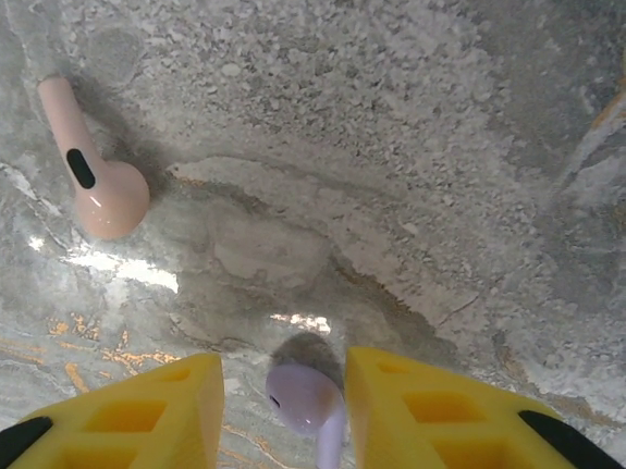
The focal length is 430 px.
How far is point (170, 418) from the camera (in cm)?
6.4
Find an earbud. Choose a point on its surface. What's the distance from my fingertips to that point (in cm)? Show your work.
Where the fingertips would meet: pixel (283, 369), depth ≈ 9.3 cm
Earbud: pixel (307, 403), depth ≈ 9.6 cm
Ahead = object depth - fingertip depth = 9.6 - 9.3 = 0.3 cm
Right of the fingertips ≈ 0.5 cm
Down from the fingertips ≈ 0.9 cm
Total distance = sqrt(ahead^2 + right^2 + down^2) = sqrt(0.3^2 + 0.5^2 + 0.9^2) = 1.1 cm
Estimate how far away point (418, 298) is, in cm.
9.4
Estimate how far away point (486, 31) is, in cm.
7.6
